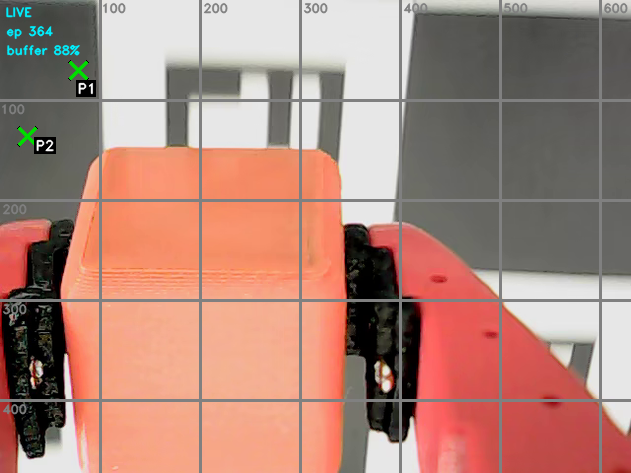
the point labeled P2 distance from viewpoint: 145 millimeters
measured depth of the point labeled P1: 139 millimeters
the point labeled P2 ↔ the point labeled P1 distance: 21 millimeters
